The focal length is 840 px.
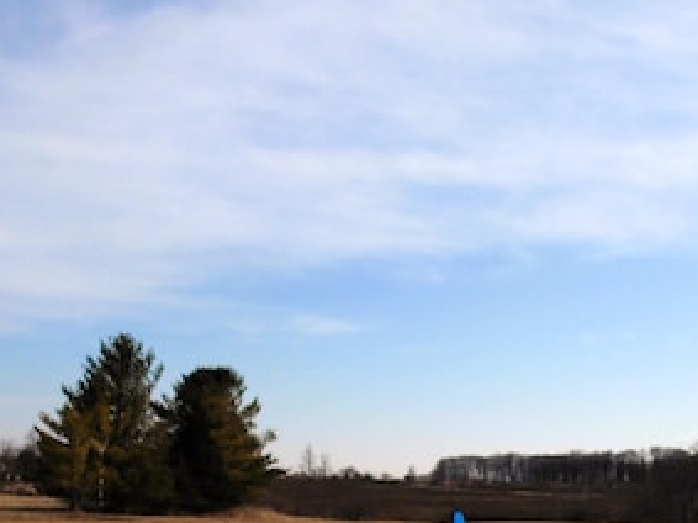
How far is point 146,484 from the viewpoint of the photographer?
39072mm

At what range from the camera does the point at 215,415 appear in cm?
4171

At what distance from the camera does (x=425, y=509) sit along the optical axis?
7441 centimetres

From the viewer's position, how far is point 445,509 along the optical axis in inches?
2960

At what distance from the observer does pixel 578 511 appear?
74.9 m

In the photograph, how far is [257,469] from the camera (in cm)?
4226

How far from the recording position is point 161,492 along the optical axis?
3917 cm

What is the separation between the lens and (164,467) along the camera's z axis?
131 feet
